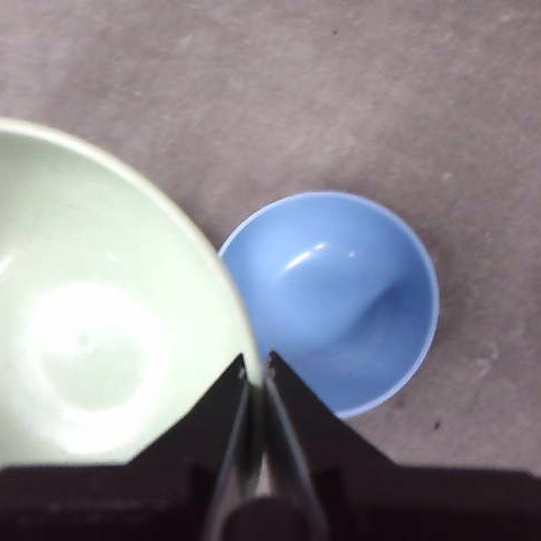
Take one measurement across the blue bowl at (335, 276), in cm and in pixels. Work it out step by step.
Real span ≈ 13.3 cm
Opposite edges: (299, 194), (384, 401)
Span in the image = √((384 - 299)² + (401 - 194)²) = 224 px
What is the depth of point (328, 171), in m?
0.376
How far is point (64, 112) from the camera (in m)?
0.444
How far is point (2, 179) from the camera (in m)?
0.143
